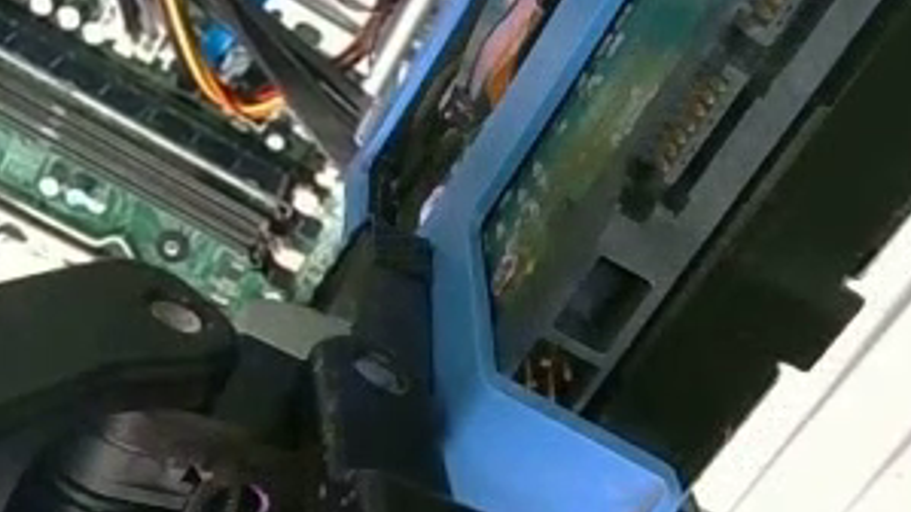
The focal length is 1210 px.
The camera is 0.407 m above the table.
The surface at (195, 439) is 0.314 m above the table.
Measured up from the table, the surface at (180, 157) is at 0.020 m.
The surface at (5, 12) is 0.019 m above the table.
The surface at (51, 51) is 0.020 m above the table.
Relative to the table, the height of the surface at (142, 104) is 0.019 m.
